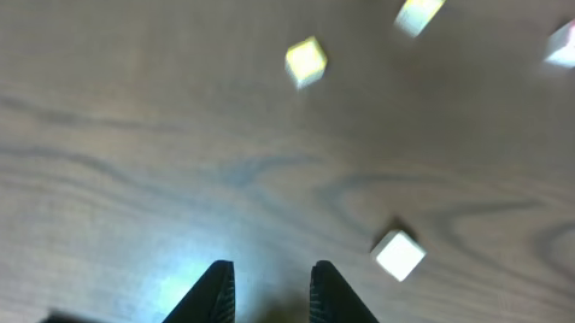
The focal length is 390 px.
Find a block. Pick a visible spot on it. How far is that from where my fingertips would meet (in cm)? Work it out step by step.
Where the fingertips would meet: pixel (266, 281), depth ≈ 9.5 cm
Block: pixel (399, 254), depth ≈ 34.4 cm
Forward = object depth - fingertip depth = 34.4 - 9.5 = 24.9 cm
Right of the fingertips ≈ 11.5 cm
Down from the fingertips ≈ 6.5 cm
Total distance = √(forward² + right² + down²) = √(24.9² + 11.5² + 6.5²) = 28.2 cm
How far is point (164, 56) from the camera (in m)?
0.416
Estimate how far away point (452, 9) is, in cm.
41.6
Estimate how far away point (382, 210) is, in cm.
38.0
